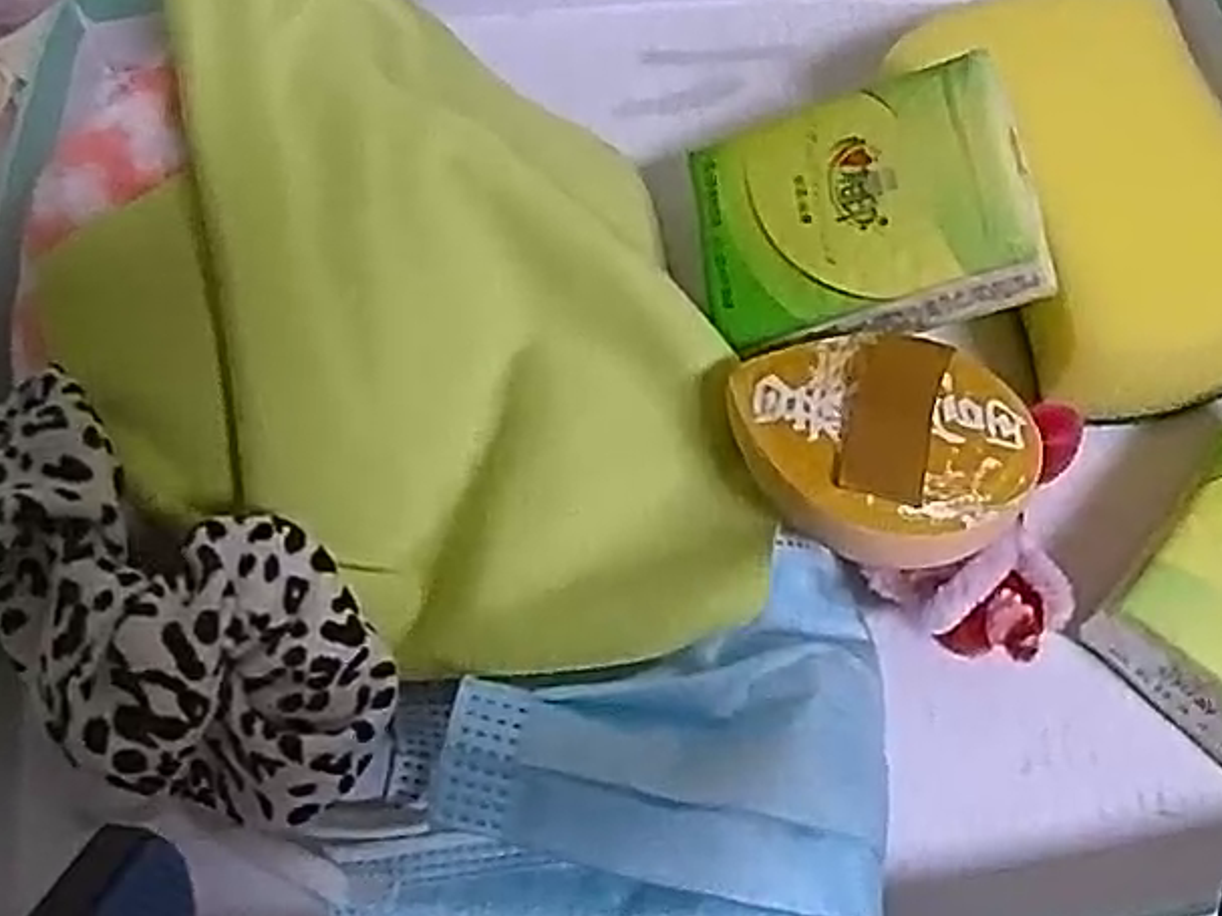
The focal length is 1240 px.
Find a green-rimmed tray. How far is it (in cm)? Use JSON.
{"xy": [1057, 814], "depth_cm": 21.2}
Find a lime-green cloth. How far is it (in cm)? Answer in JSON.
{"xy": [397, 315], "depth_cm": 20.4}
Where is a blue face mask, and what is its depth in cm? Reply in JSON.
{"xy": [711, 786], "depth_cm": 17.6}
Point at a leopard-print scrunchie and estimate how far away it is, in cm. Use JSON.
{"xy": [208, 669], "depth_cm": 16.8}
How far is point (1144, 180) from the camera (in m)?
0.23
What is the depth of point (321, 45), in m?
0.20
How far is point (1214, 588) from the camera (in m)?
0.20
